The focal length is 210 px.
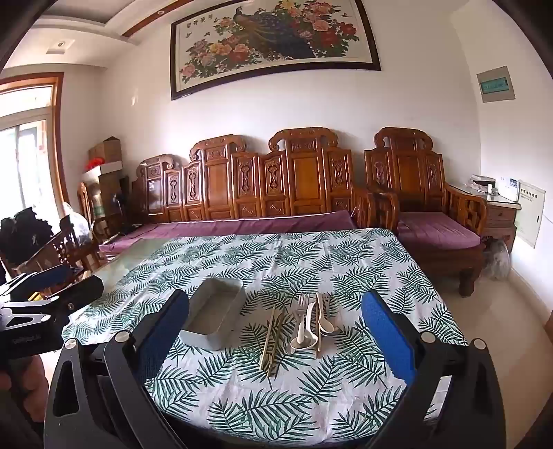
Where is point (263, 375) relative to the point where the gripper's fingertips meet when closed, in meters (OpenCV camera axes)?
(-0.024, 0.228, 0.204)

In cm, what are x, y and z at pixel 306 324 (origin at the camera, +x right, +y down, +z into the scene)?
(6.8, 19.7, 43.0)

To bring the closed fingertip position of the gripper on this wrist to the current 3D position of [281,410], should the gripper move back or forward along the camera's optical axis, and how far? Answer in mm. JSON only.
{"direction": "forward", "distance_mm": 130}

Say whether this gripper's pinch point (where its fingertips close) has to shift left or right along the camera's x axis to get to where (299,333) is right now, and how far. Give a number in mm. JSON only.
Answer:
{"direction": "right", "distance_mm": 49}

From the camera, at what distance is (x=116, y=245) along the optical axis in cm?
134.9

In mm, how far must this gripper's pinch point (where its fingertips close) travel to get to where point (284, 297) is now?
443

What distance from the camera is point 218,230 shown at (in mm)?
1432

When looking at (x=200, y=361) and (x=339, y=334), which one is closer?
(x=200, y=361)

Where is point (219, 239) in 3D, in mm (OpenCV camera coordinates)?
(-259, 31, 972)

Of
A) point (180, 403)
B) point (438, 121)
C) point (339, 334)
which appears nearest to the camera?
point (180, 403)

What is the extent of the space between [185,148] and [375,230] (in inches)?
65.29

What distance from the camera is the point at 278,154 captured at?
1.53m

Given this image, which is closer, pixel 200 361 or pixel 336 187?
pixel 200 361

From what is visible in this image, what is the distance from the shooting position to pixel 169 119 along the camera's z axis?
1.59 metres

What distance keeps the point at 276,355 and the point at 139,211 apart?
209.0 centimetres

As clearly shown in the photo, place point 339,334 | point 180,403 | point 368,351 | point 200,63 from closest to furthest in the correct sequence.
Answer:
point 180,403 → point 368,351 → point 339,334 → point 200,63

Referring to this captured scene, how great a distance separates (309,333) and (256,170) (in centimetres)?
137.3

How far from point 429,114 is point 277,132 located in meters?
1.29

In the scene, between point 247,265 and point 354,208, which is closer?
point 247,265

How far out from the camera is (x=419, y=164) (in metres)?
1.30

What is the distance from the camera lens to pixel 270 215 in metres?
1.61

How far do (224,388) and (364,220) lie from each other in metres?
1.03

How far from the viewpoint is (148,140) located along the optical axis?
1696 mm

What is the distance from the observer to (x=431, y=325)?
356mm

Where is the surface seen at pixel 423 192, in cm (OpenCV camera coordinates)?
(113.5, -31.3, 132.5)

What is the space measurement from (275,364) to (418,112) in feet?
6.16

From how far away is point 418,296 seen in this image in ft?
1.50
